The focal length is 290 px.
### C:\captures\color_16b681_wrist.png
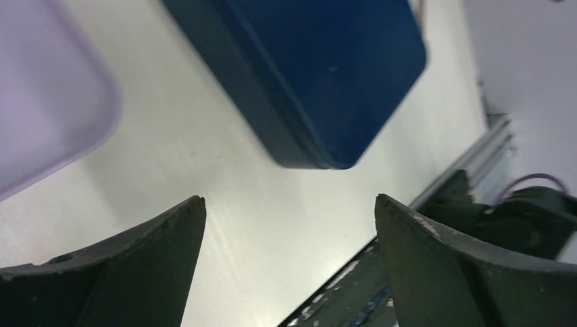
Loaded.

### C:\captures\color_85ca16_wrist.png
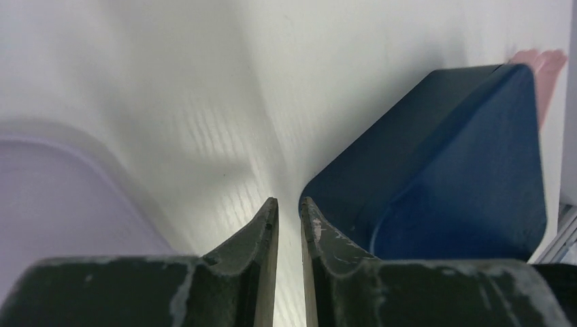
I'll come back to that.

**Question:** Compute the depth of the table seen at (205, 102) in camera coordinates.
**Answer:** 15.6 centimeters

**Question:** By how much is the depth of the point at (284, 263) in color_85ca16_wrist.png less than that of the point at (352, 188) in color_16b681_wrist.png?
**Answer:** 11.6 centimeters

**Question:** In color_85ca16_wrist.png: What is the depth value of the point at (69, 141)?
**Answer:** 12.8 centimeters

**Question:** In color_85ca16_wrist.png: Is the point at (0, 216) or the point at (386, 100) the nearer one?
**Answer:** the point at (0, 216)

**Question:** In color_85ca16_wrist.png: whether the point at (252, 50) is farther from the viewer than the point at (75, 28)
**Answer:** yes

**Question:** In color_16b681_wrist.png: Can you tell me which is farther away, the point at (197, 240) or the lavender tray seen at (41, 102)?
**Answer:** the lavender tray seen at (41, 102)

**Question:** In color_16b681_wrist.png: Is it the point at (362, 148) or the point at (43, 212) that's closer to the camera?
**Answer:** the point at (43, 212)

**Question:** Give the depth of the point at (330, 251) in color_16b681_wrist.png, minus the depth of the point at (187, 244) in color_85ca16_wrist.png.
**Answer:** 13.6 centimeters

